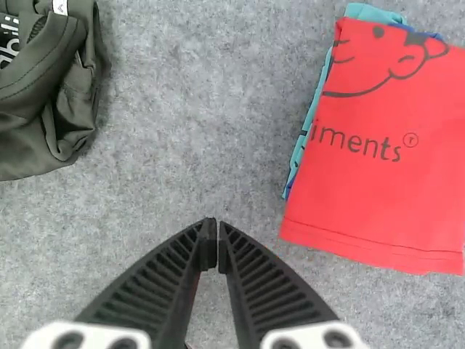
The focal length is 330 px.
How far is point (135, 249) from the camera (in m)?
0.273
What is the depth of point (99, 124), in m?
0.265
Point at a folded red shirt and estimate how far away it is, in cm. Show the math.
Location: (377, 145)
Edges: (365, 263), (421, 32)
Size in the image = sqrt((421 - 365)^2 + (263 - 32)^2) = 238 px
Real size ≈ 17.4 cm
Distance from the camera = focal length * real size / size in the image = 330 * 17.4 / 238 = 24.1 cm
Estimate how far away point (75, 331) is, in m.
0.070
